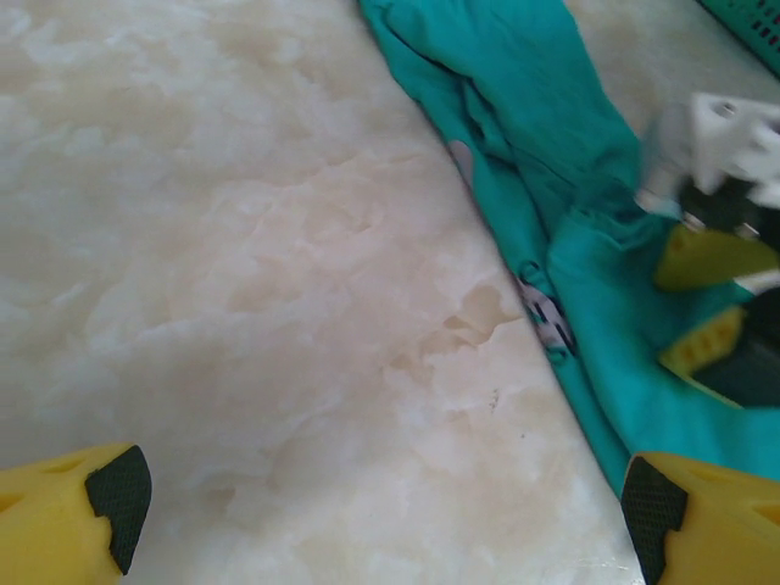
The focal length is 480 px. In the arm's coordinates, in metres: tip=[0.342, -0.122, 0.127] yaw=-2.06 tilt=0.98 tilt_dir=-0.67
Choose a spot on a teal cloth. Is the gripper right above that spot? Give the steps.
Teal cloth: pixel (500, 72)
Going straight down, the gripper lands at: (311, 516)
Gap right in the image ≈ 0.101 m
Gap up in the image ≈ 0.269 m
Image right, in the arm's axes = (cos(yaw), sin(yaw)) = (cos(-2.06), sin(-2.06)) = (-0.470, -0.883)
Image up, in the arm's axes = (-sin(yaw), cos(yaw)) = (0.883, -0.470)
Move = gap right × image right + gap up × image up = 0.101 × (-0.470, -0.883) + 0.269 × (0.883, -0.470) = (0.190, -0.216) m
Goal = tip + move = (0.342, -0.122) + (0.190, -0.216) = (0.532, -0.338) m
Distance to move = √(0.190² + (-0.216)²) = 0.288 m
Lined up (within 0.02 m)? 0.288 ≥ 0.02, so no
